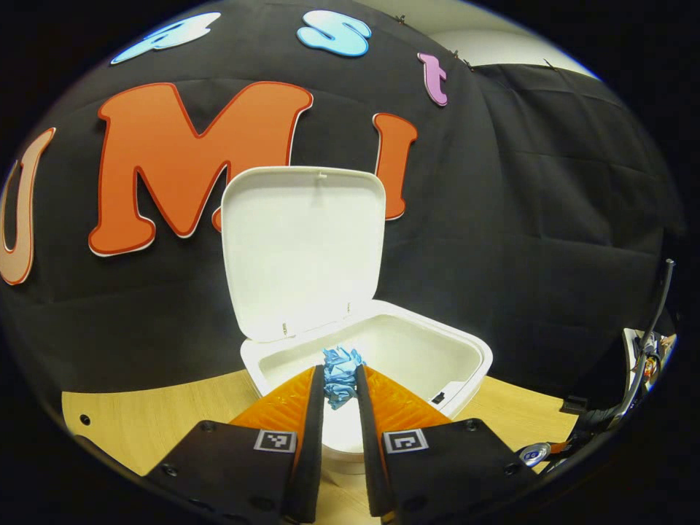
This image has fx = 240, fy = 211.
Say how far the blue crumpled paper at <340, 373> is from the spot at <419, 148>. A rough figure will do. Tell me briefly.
That's roughly 0.67 meters.
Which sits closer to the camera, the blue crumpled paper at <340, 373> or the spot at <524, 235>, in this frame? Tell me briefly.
Going with the blue crumpled paper at <340, 373>.
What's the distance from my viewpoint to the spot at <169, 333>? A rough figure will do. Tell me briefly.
Roughly 0.33 meters from the viewpoint.
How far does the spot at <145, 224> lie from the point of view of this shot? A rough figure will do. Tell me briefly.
0.25 meters or so.
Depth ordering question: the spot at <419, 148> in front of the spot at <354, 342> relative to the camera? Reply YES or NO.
NO
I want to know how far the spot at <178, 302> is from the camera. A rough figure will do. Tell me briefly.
It's 0.33 meters away.
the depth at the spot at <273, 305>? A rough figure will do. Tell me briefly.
Roughly 0.25 meters.
